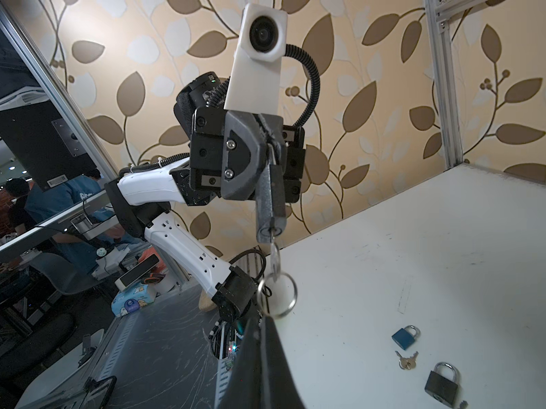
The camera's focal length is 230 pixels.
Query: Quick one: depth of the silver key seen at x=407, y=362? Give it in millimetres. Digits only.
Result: 363
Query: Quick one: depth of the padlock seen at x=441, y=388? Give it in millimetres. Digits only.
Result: 316
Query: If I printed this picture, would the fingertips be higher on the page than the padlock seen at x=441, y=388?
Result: yes
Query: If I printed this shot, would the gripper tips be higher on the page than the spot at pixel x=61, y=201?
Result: no
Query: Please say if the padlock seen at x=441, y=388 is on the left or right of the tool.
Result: right
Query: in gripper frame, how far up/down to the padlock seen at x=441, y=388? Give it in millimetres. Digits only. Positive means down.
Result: 274
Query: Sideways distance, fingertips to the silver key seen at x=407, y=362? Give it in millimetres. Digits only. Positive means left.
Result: -232
